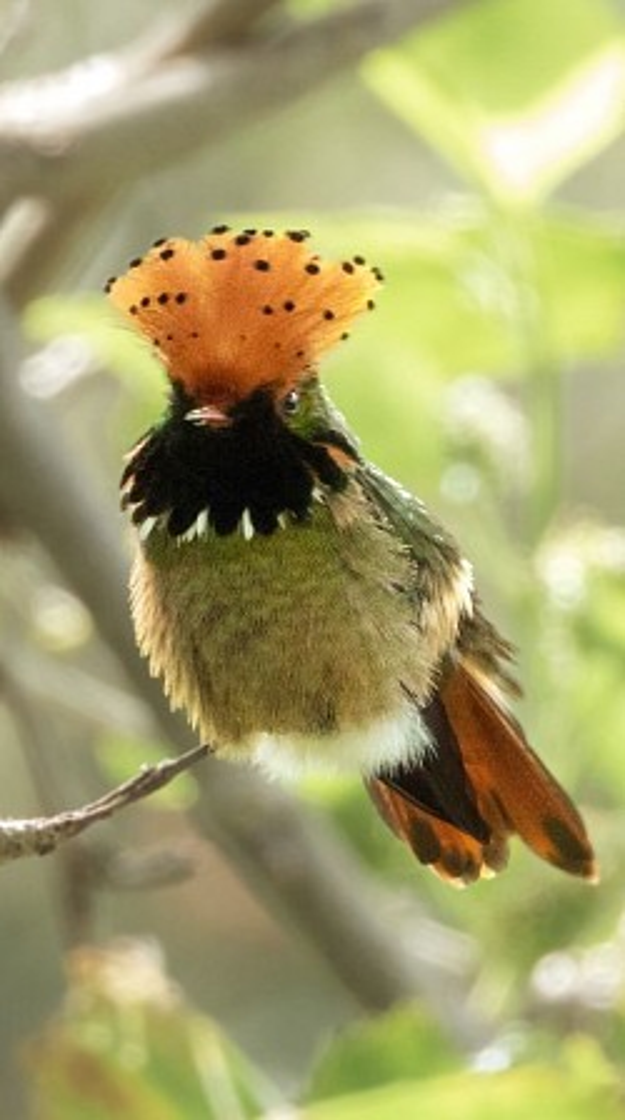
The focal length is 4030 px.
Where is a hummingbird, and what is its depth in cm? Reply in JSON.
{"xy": [316, 566], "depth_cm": 36.4}
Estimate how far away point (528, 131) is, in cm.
54.2
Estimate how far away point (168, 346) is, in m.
0.348
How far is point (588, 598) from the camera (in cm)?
49.7
